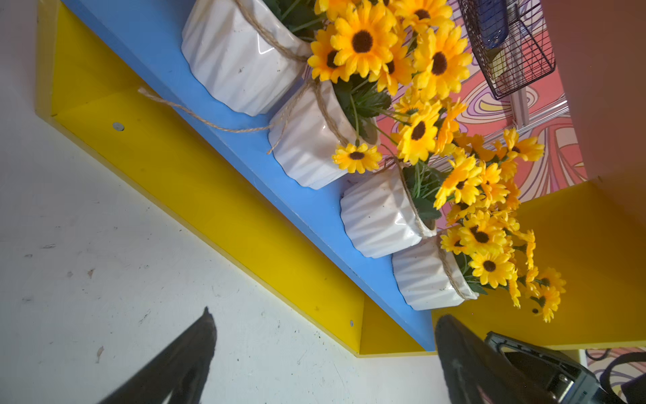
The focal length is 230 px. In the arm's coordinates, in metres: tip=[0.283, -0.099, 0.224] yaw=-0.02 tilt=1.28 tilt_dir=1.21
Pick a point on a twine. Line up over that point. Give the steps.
Twine: pixel (442, 257)
Where the gripper would land: (152, 359)
Offset right in the image ≈ 0.203 m
Offset up in the image ≈ 0.094 m
Image right, in the arm's axes = (cos(yaw), sin(yaw)) = (cos(-0.02), sin(-0.02)) = (1.000, -0.020)
Image up, in the arm's axes = (-sin(yaw), cos(yaw)) = (0.020, 1.000)
Move = offset right × image right + offset up × image up = 0.203 × (1.000, -0.020) + 0.094 × (0.020, 1.000) = (0.205, 0.090) m
New position = tip + move = (0.283, -0.099) + (0.205, 0.090) = (0.488, -0.009) m
Distance to move = √(0.205² + 0.090²) = 0.224 m
Already lined up (within 0.02 m)? 0.224 ≥ 0.02, so no
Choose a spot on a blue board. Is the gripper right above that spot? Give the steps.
Blue board: pixel (138, 27)
Where the gripper would land: (152, 359)
Offset right in the image ≈ -0.125 m
Offset up in the image ≈ 0.169 m
Image right, in the arm's axes = (cos(yaw), sin(yaw)) = (cos(-0.02), sin(-0.02)) = (1.000, -0.020)
Image up, in the arm's axes = (-sin(yaw), cos(yaw)) = (0.020, 1.000)
Move = offset right × image right + offset up × image up = -0.125 × (1.000, -0.020) + 0.169 × (0.020, 1.000) = (-0.122, 0.172) m
New position = tip + move = (0.283, -0.099) + (-0.122, 0.172) = (0.161, 0.073) m
Distance to move = √((-0.122)² + 0.172²) = 0.211 m
Lined up (within 0.02 m)? 0.211 ≥ 0.02, so no
